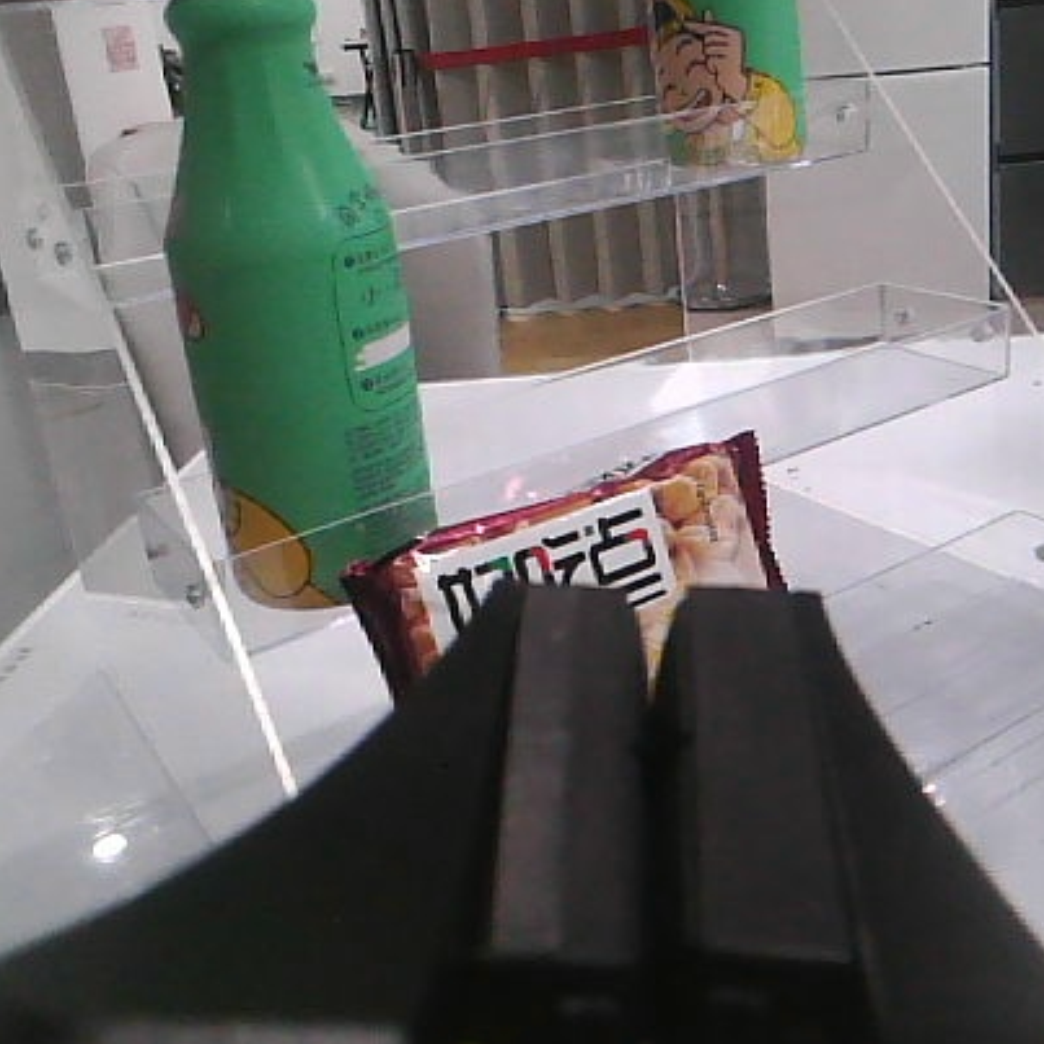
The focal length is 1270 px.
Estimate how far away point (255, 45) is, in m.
0.349
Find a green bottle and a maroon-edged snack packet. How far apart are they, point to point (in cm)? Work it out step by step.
Green bottle: pixel (286, 262), depth ≈ 35.6 cm
Maroon-edged snack packet: pixel (576, 566), depth ≈ 37.7 cm
Offset in the image plane ≈ 11.9 cm
Depth offset = 37.7 − 35.6 = 2.1 cm
Distance = √(offset in the image plane² + depth offset²) = √(11.9² + 2.1²) = 12.1 cm
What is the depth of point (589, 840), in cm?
7.9
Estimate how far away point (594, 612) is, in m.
0.108
